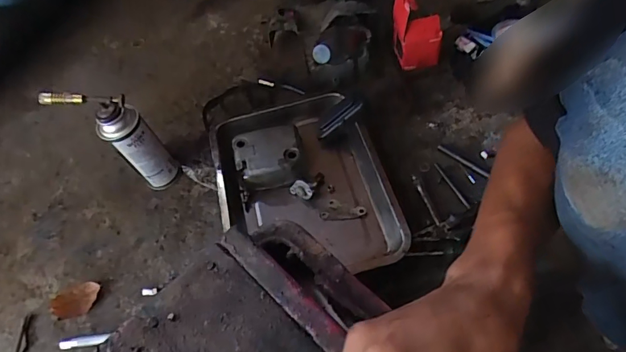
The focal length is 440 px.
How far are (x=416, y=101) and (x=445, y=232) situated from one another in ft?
0.92

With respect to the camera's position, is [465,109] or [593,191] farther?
[465,109]

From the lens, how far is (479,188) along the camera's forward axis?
0.69 meters

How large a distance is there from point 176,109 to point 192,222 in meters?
0.27

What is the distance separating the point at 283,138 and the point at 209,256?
0.38 m

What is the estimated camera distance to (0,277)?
29.32 inches

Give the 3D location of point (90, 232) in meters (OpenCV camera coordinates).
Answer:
(-0.396, 0.101, 0.774)

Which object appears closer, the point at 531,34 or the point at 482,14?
the point at 531,34

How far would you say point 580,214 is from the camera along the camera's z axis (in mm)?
252

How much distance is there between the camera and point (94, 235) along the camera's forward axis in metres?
0.77

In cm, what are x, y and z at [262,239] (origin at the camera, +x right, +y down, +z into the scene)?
(-4.7, 5.9, 40.3)

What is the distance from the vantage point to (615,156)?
0.21m

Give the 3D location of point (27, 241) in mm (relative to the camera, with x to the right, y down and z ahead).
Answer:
(-511, 117, 780)

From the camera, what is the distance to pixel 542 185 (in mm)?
350

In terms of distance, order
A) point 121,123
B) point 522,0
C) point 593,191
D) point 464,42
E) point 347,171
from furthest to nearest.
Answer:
point 522,0 → point 464,42 → point 347,171 → point 121,123 → point 593,191

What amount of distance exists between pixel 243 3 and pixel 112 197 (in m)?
0.52

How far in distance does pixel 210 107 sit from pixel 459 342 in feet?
2.41

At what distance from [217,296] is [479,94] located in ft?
2.08

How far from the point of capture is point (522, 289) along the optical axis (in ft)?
0.87

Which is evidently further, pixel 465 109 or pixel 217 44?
pixel 217 44

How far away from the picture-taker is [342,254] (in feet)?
2.15

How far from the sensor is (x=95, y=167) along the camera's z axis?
866 mm

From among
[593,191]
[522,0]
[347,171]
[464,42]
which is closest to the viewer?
[593,191]
